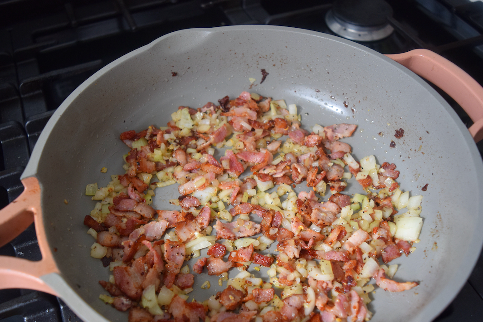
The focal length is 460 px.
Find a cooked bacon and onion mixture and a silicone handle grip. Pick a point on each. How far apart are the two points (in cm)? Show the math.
Cooked bacon and onion mixture: at (246, 229), depth ≈ 33.1 cm
Silicone handle grip: at (453, 87), depth ≈ 31.4 cm
Offset in the image plane ≈ 17.3 cm
Depth offset = 33.1 − 31.4 = 1.7 cm
Distance = √(offset in the image plane² + depth offset²) = √(17.3² + 1.7²) = 17.4 cm
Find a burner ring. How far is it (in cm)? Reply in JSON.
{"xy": [357, 29], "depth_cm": 42.4}
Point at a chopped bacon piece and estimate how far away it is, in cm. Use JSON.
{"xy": [173, 261], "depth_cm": 31.5}
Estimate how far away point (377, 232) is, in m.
0.324
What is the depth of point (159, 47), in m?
0.355
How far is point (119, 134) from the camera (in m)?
0.371
